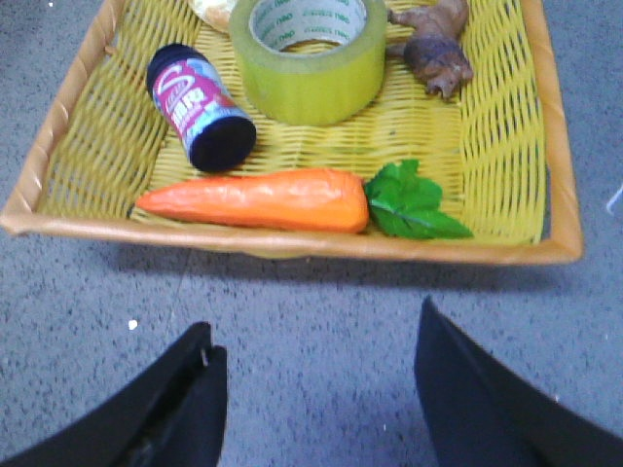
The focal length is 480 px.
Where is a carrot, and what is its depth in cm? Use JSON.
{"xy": [299, 198], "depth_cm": 27.2}
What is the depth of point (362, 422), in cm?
25.2
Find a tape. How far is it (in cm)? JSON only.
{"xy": [321, 88], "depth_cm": 31.8}
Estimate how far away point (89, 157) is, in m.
0.287
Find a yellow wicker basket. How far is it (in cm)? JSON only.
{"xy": [492, 145], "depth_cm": 30.9}
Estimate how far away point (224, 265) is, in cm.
30.0
